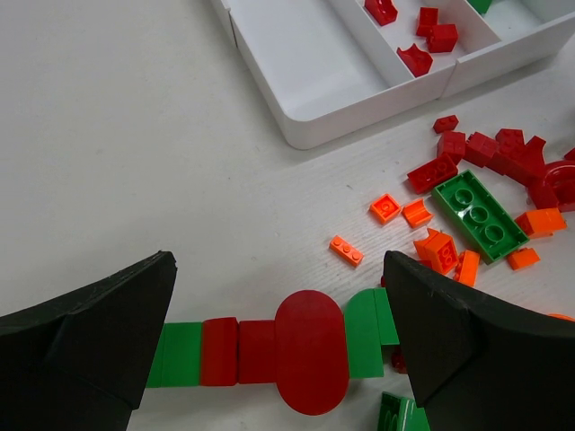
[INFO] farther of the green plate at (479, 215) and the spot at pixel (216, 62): the spot at pixel (216, 62)
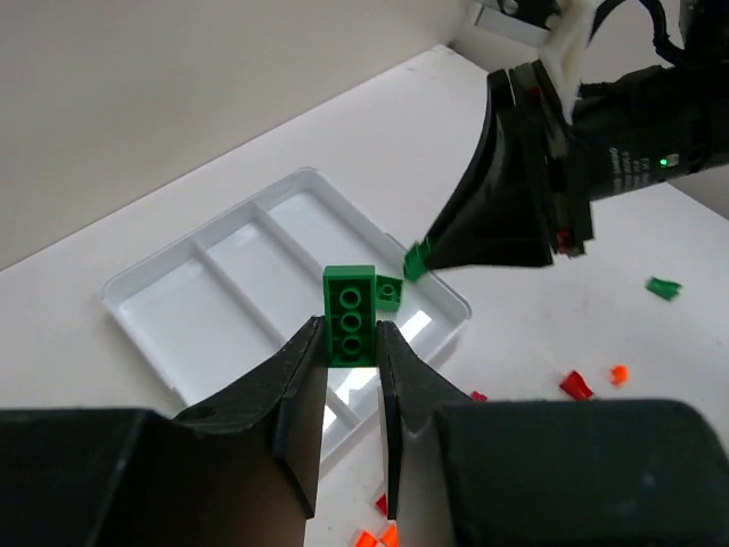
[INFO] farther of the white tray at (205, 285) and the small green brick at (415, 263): the white tray
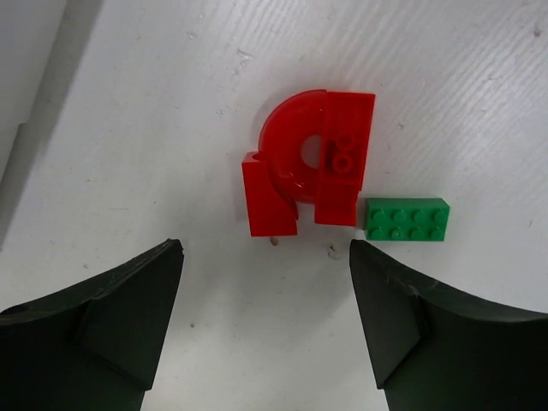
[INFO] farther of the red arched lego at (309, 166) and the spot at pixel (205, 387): the spot at pixel (205, 387)
